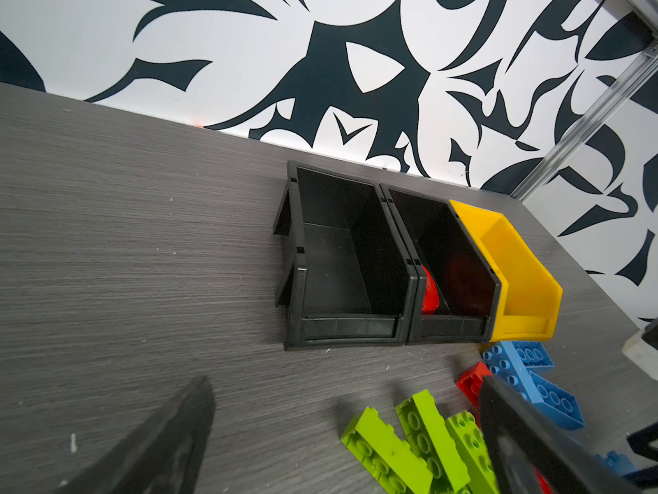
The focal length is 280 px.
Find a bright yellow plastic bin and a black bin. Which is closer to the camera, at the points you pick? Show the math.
Bright yellow plastic bin: at (531, 292), depth ≈ 39.4 cm
Black bin: at (347, 285), depth ≈ 33.5 cm
Compare the depths: 33.5 < 39.4
Answer: black bin
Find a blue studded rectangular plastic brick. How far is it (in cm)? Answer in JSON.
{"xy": [531, 350], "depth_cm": 34.5}
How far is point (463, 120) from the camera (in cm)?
60.7
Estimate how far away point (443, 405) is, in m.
0.280
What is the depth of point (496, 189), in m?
0.789
